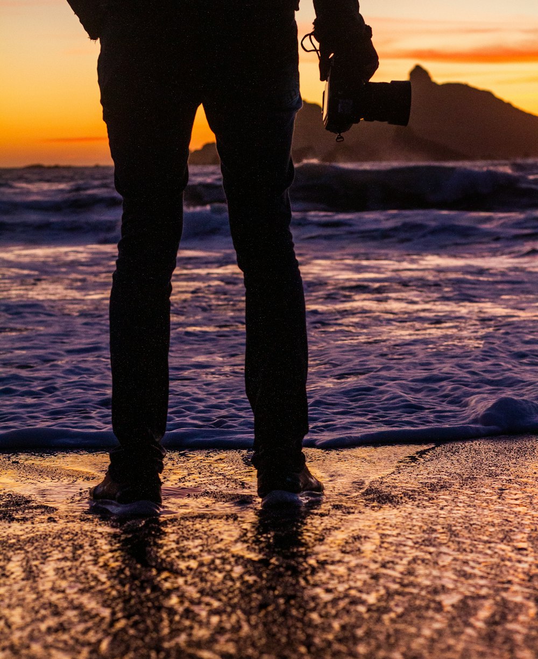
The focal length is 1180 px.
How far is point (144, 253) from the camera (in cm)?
232.3
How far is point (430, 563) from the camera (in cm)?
199.9
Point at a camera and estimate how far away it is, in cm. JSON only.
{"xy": [362, 101], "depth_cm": 237.2}
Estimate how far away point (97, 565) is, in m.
2.001
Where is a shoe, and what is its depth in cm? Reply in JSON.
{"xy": [128, 496], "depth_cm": 229.8}
